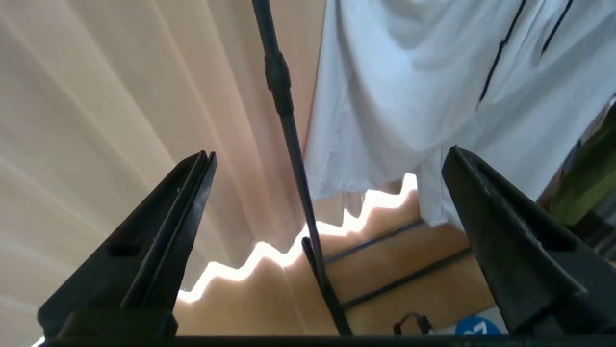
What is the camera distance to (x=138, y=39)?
1.625 feet

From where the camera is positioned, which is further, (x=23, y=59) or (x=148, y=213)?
(x=23, y=59)

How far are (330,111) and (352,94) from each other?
6.1 cm

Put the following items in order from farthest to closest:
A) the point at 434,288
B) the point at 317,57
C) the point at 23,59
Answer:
the point at 434,288 > the point at 317,57 > the point at 23,59

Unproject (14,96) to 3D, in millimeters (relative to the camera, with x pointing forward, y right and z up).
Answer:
(491, -456, 124)

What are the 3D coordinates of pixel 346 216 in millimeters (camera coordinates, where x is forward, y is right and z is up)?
(1147, 156, -150)

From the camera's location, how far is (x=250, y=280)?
3.571 feet

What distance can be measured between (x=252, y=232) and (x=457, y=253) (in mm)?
689

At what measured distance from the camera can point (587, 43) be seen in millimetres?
395

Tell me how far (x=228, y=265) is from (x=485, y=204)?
1.070 metres

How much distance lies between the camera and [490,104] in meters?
0.508

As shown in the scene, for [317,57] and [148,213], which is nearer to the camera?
[148,213]

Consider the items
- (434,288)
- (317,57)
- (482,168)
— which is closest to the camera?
(482,168)

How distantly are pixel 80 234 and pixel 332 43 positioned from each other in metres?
0.725

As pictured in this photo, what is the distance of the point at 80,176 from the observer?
641mm

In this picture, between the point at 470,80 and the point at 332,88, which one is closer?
the point at 470,80

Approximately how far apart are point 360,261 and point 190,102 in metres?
0.744

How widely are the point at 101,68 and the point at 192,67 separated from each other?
0.151 meters

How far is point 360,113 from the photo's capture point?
672 mm

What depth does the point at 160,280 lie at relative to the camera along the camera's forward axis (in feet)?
0.338

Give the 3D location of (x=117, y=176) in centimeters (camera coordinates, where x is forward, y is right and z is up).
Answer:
(69.0, -41.1, -0.4)

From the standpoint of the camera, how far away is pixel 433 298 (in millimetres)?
966

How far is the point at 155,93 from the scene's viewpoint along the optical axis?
0.563 meters
